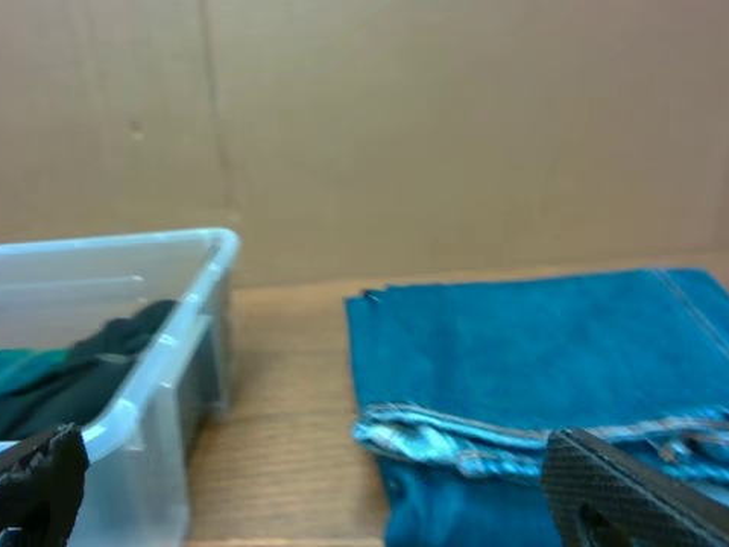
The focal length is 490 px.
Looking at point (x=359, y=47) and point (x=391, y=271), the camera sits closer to point (x=359, y=47).
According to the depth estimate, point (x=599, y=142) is 627 mm from the camera.
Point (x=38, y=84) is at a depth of 516 mm.
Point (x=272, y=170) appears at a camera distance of 592 mm.
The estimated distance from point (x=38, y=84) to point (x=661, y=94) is 722 mm.
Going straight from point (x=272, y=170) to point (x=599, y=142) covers 398 mm.
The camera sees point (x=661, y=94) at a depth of 615 mm.
